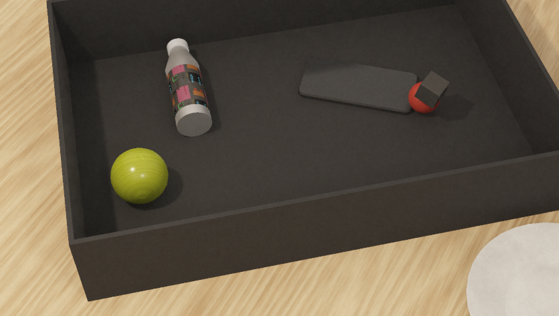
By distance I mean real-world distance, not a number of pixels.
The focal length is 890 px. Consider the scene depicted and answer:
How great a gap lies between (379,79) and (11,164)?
513 mm

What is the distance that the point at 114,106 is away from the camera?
122.3cm

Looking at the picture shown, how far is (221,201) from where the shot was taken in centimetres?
112.1

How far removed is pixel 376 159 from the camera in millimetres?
1164

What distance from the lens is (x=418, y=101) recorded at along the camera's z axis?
1184 millimetres

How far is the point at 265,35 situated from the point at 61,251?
1.475ft

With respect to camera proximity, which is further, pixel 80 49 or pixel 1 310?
pixel 80 49

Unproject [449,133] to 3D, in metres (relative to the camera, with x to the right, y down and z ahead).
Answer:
(0.228, -0.032, 1.191)

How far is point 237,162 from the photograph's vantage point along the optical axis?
1161mm

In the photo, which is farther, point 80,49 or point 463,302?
point 80,49

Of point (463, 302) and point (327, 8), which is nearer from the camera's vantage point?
point (463, 302)

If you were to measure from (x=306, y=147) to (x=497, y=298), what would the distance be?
1.039 ft

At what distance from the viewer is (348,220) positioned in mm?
1025

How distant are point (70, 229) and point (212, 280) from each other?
189 millimetres

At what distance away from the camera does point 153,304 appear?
1.031 meters

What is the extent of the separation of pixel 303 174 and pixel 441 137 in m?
0.196

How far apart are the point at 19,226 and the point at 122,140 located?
177 mm

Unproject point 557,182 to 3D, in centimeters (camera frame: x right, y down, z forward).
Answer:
(33.5, 3.0, 106.4)

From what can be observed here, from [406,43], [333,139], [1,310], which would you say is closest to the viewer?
[1,310]

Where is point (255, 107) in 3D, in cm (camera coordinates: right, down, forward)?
(-3.3, -6.9, 122.1)

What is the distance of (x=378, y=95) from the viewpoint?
4.018ft

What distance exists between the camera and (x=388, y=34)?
1313 mm

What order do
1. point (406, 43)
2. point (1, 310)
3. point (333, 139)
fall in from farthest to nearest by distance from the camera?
point (406, 43) → point (333, 139) → point (1, 310)
